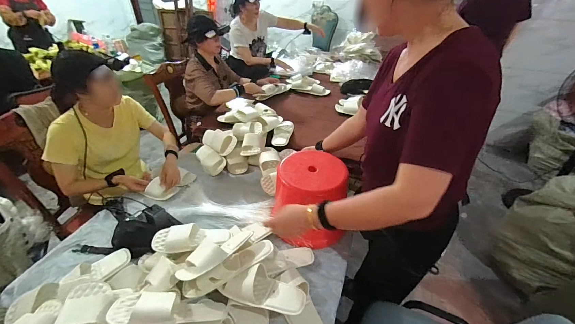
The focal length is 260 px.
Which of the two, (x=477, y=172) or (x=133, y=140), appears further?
(x=477, y=172)

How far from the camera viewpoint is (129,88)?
237.0 cm

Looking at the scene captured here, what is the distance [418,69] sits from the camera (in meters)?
0.558

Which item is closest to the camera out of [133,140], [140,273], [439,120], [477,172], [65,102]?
[439,120]

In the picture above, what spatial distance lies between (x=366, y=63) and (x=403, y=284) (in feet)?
4.622

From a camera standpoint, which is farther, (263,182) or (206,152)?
(206,152)

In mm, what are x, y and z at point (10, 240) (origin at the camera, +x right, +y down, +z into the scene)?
(-970, 276, 922)

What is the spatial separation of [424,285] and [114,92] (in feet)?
5.815

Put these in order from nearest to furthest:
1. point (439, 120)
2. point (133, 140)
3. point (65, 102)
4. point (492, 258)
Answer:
point (439, 120)
point (65, 102)
point (133, 140)
point (492, 258)

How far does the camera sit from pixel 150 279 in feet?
2.385

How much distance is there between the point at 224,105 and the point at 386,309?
1293 mm

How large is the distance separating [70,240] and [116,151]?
418mm

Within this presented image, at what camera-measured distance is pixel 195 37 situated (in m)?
1.525

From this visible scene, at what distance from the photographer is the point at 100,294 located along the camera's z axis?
2.307ft

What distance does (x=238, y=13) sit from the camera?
1886 millimetres

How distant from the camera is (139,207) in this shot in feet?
3.314

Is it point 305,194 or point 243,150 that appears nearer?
point 305,194

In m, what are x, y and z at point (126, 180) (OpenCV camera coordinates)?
(-0.691, 0.081, 1.127)

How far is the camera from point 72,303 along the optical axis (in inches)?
26.27

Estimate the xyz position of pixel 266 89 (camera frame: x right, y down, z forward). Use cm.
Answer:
(-12.5, -44.1, 159.5)

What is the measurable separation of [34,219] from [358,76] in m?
1.874

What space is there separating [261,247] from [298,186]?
0.722ft

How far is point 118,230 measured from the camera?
93.1cm
